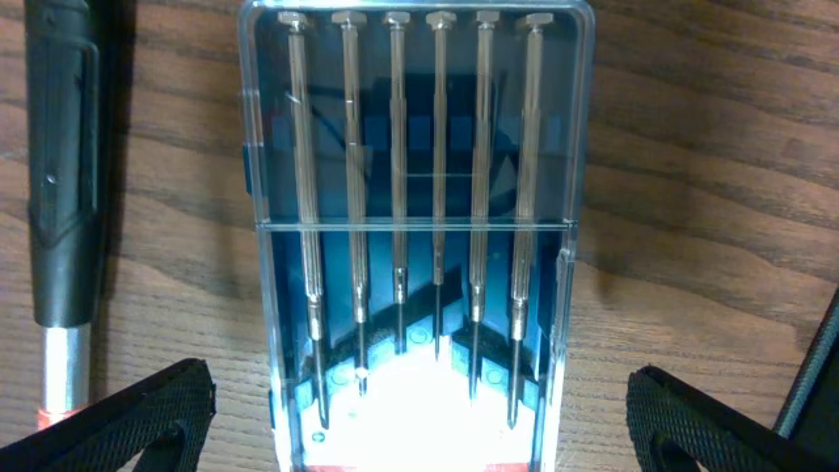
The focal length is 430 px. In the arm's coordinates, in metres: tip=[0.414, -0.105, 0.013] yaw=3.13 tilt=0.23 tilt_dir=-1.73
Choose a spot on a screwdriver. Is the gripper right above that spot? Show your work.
Screwdriver: pixel (292, 19)
Going straight down, the gripper lands at: (416, 356)
Error right in the picture ≈ -0.026 m
Error up in the picture ≈ 0.078 m
Picture right, in the arm's axes = (cos(yaw), sin(yaw)) = (cos(3.13), sin(3.13)) = (-1.000, 0.012)
Picture up, in the arm's axes = (-sin(yaw), cos(yaw)) = (-0.012, -1.000)
Move = error right × picture right + error up × picture up = -0.026 × (-1.000, 0.012) + 0.078 × (-0.012, -1.000) = (0.025, -0.078) m
New position = tip + move = (0.414, -0.105) + (0.025, -0.078) = (0.439, -0.183) m
Length of the move = √(0.025² + (-0.078)²) = 0.082 m
Lined up (within 0.02 m)? 0.082 ≥ 0.02, so no
